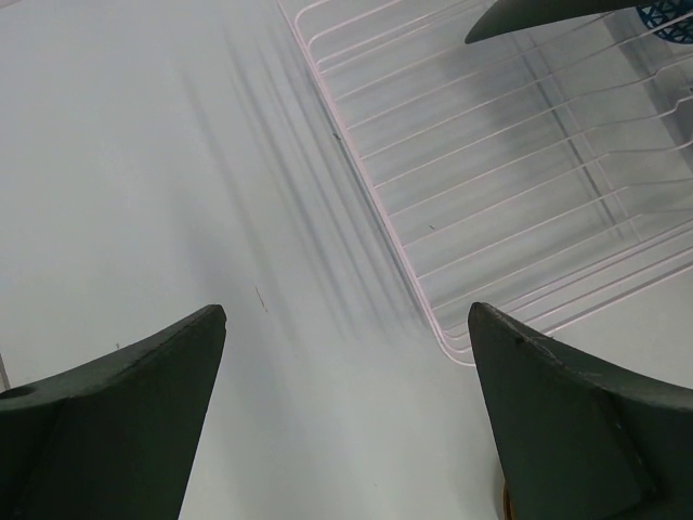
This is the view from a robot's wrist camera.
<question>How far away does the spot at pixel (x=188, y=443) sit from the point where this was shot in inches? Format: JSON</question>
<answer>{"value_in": 4.6}</answer>
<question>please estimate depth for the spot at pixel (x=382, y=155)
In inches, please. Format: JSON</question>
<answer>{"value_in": 15.8}</answer>
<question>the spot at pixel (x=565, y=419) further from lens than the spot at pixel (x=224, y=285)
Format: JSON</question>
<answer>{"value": false}</answer>
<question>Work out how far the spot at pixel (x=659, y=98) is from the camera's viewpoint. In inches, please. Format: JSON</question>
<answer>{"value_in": 15.9}</answer>
